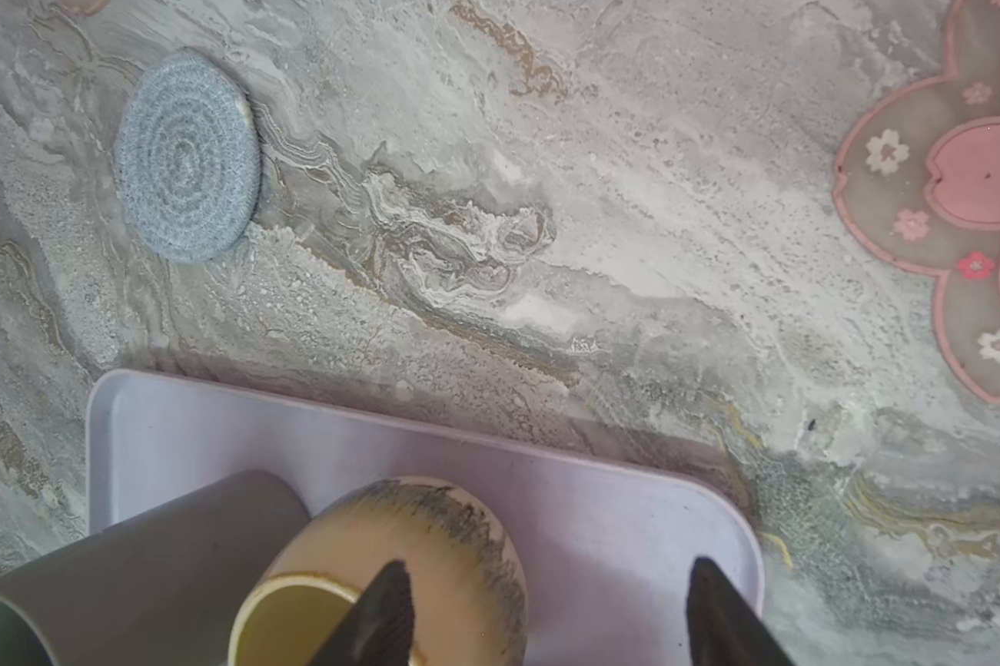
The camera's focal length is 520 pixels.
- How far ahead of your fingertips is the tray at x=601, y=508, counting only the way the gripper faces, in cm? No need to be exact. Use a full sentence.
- Along the tool axis, the tray at x=601, y=508 sits beyond the tool tip by 10 cm.
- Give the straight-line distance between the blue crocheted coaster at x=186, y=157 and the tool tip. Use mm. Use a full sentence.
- The gap between the jaw tips and the blue crocheted coaster at x=186, y=157 is about 306 mm.
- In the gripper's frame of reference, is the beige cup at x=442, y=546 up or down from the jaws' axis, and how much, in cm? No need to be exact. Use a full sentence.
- The TCP, moving up or down in gripper coordinates to center on the beige cup at x=442, y=546, needs to go 7 cm down.
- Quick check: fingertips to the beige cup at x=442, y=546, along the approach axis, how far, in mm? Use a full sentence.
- The beige cup at x=442, y=546 lies ahead of the gripper tips, along the gripper axis, by 66 mm.
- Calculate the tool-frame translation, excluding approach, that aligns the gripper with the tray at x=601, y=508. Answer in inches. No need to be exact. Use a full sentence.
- The in-plane displacement from the gripper axis to the tray at x=601, y=508 amounts to 1 in to the right and 4 in down.
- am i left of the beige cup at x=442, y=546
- no
